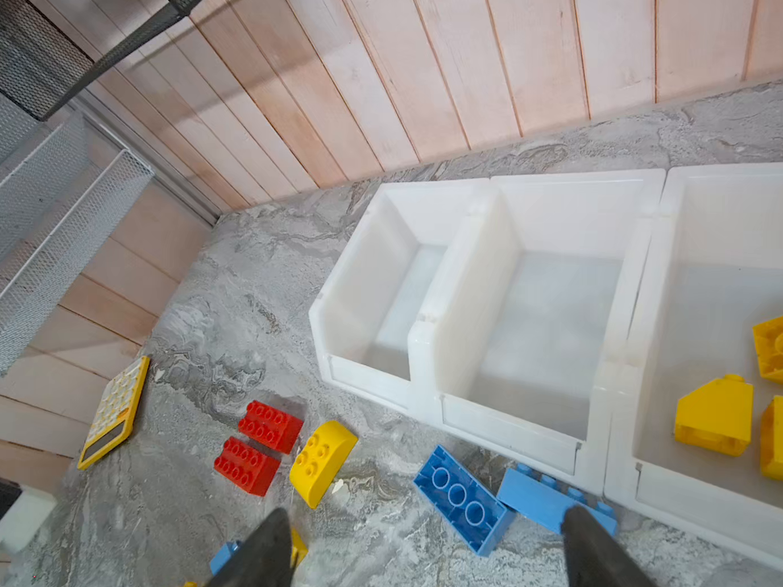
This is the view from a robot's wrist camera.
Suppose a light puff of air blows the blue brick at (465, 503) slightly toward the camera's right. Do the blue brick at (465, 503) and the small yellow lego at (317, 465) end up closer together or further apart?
further apart
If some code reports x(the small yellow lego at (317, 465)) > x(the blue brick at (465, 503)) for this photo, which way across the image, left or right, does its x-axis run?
left
